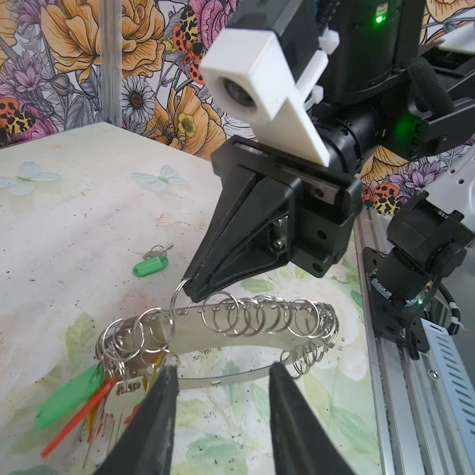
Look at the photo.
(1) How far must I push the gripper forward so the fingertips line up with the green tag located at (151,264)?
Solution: 248 mm
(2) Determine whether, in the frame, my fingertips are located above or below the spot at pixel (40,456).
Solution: above
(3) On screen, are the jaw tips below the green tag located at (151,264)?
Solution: yes
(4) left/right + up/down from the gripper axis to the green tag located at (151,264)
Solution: 97 mm left, 119 mm down
